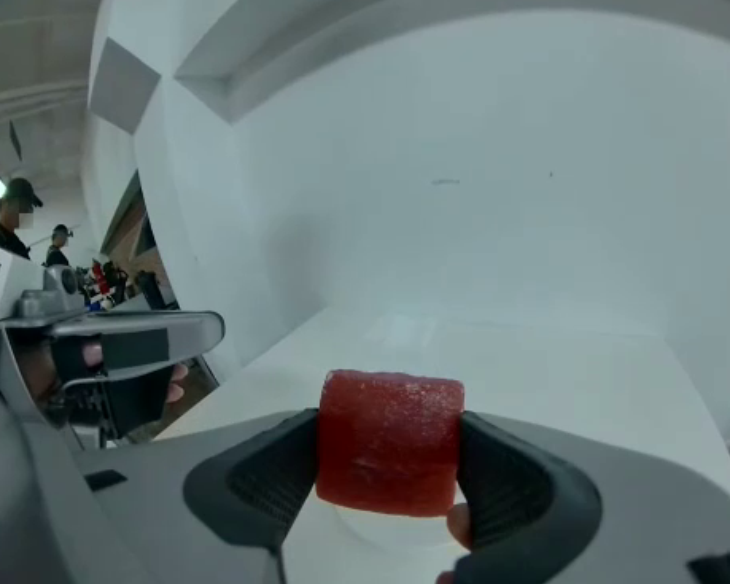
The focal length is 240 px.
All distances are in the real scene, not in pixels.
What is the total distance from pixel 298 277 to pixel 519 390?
598 mm

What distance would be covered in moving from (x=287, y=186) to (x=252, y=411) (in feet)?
1.65

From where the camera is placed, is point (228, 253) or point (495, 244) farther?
point (228, 253)

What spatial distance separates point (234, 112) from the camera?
56.2 centimetres

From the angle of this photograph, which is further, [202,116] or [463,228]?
[202,116]

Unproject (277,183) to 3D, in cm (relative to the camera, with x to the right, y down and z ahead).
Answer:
(-23.0, -27.7, 58.4)

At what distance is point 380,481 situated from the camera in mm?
81

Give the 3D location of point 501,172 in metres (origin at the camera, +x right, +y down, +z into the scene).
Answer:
(0.217, -0.195, 0.327)

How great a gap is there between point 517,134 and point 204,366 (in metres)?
1.18

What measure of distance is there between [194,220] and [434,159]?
599 mm

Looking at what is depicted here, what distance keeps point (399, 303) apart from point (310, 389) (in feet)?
0.87

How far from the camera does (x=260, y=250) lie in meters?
0.73

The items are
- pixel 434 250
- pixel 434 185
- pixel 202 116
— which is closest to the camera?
pixel 434 185

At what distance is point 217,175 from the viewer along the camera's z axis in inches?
23.41

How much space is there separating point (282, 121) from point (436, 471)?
67.5 centimetres

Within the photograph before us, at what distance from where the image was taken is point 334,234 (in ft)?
1.82

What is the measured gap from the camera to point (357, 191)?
0.48m

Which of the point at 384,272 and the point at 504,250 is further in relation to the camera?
the point at 384,272

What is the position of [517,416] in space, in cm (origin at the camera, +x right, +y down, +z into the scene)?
(19.7, 16.6, 25.8)

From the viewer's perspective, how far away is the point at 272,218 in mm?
643

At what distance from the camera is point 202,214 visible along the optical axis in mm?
578

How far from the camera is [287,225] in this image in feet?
2.04

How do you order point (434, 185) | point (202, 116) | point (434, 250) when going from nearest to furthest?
point (434, 185) → point (434, 250) → point (202, 116)
